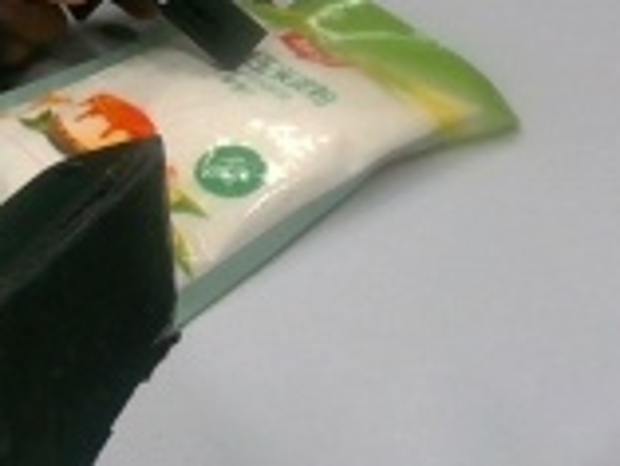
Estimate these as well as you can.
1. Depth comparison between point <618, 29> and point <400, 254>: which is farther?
Point <618, 29>.
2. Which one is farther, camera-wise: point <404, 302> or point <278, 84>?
Point <278, 84>.
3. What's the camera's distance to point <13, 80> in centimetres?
42.1 cm.
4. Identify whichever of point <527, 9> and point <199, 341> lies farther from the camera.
Point <527, 9>.
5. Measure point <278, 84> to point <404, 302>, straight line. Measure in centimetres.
10.9 cm.
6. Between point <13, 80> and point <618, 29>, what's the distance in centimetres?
32.1 cm.
